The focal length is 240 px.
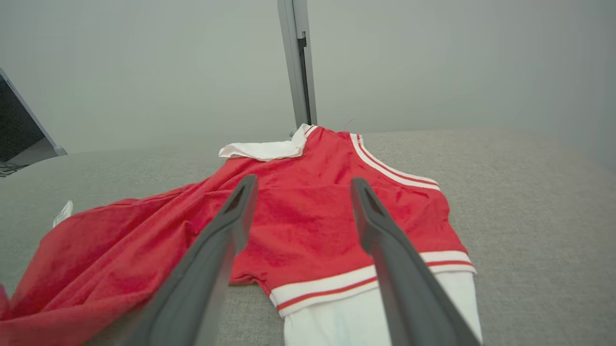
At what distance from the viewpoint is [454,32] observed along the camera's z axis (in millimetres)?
523

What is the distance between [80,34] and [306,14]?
653mm

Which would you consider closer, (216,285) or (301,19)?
(216,285)

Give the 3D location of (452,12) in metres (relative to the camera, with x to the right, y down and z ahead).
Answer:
(0.322, -0.346, 0.502)

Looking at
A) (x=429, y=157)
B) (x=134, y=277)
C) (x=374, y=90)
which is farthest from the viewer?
(x=374, y=90)

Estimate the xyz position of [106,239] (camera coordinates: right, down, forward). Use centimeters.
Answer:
(-18.1, 6.3, 20.7)

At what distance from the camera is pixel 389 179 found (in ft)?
0.898

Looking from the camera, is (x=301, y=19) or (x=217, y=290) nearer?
(x=217, y=290)

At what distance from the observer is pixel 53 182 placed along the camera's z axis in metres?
0.387

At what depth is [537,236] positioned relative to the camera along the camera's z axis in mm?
197

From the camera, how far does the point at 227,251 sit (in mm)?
74

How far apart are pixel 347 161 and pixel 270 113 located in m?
0.456

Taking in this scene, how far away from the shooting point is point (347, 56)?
58.6cm

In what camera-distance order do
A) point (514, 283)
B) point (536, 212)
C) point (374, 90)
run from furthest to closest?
point (374, 90), point (536, 212), point (514, 283)

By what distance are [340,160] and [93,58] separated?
2.747 feet

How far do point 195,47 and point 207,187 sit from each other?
21.15 inches

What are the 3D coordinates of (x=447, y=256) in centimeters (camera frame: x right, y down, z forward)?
(11.0, 6.8, 18.0)

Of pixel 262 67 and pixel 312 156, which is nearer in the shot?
pixel 312 156

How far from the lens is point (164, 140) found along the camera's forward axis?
0.809 meters

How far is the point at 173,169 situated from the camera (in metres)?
0.360

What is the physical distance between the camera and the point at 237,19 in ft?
1.882

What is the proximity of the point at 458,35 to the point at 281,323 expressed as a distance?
25.99 inches

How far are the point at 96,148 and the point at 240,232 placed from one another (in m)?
1.122
